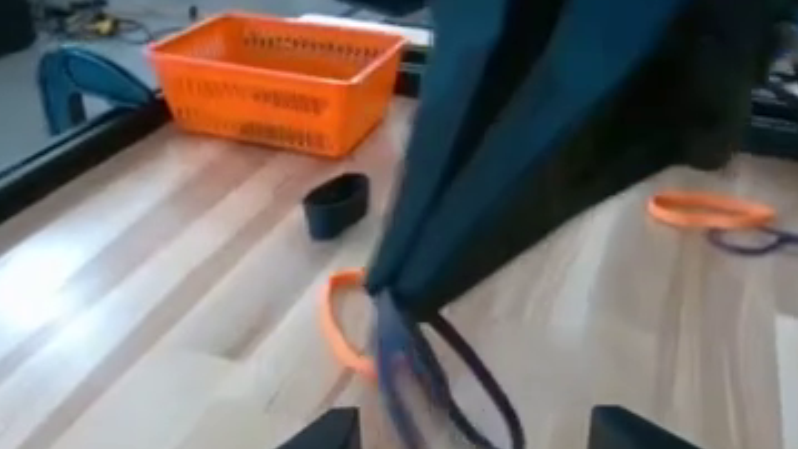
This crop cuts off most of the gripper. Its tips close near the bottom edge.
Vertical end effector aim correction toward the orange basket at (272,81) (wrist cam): Up.
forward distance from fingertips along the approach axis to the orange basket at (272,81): 38.5 centimetres.
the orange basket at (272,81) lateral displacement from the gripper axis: Left by 10.4 centimetres.
